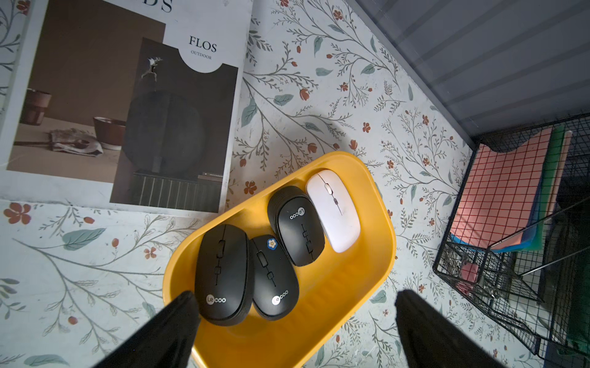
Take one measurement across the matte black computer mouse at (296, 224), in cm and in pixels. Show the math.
Physical size: about 5.6 cm
Edge pixels: (276, 235), (317, 214)
Apparent size = sqrt((317 - 276)^2 + (235 - 214)^2) = 46 px
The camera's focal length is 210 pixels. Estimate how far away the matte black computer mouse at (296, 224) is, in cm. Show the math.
Distance from the camera = focal length * physical size / apparent size = 210 * 5.6 / 46 = 25.6 cm
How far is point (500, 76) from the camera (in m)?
0.36
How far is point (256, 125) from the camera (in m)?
0.28
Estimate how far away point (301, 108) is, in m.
0.30
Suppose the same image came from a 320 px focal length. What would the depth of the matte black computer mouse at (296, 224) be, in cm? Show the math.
Distance from the camera = focal length * physical size / apparent size = 320 * 5.6 / 46 = 39.0 cm
